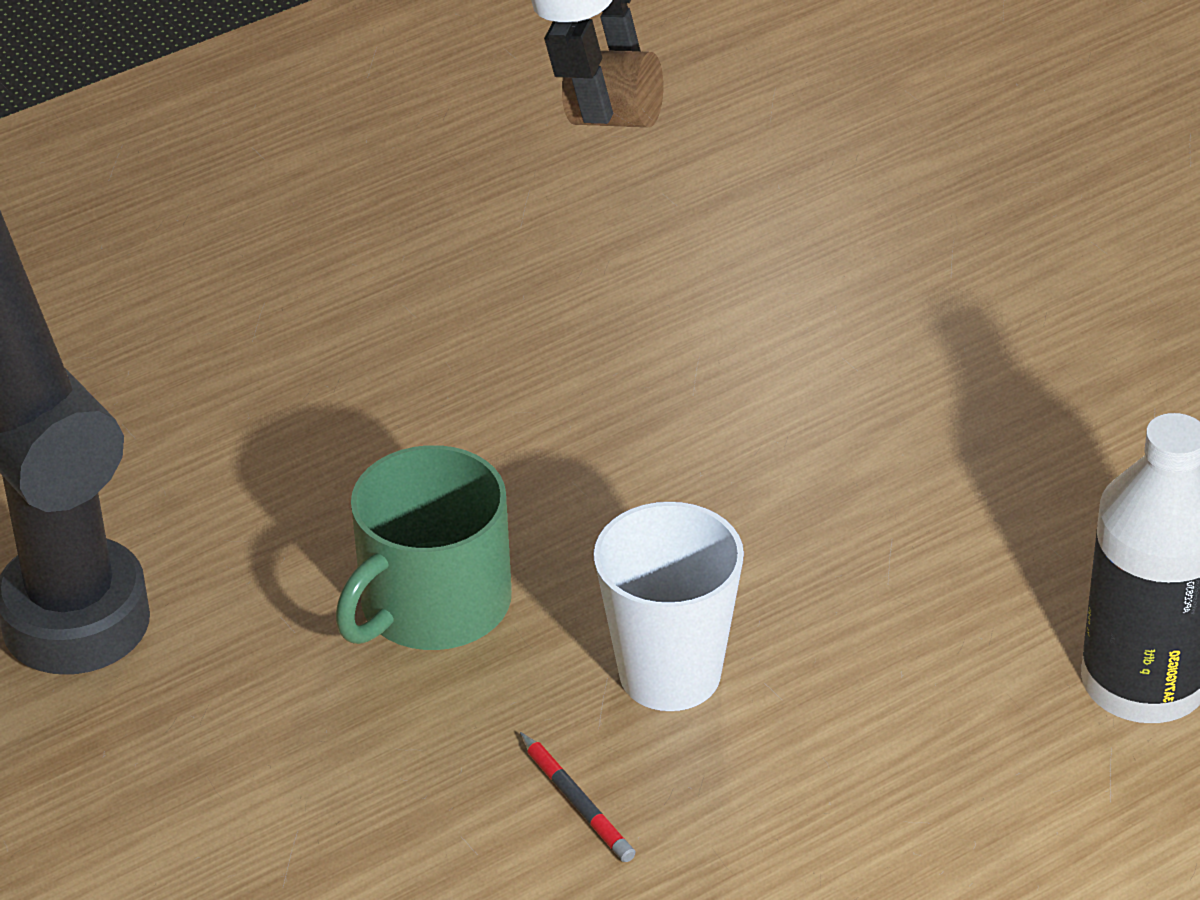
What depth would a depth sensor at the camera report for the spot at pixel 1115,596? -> ~1.69 metres
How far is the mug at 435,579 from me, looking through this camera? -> ~1.75 metres
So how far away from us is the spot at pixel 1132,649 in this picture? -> ~1.70 metres
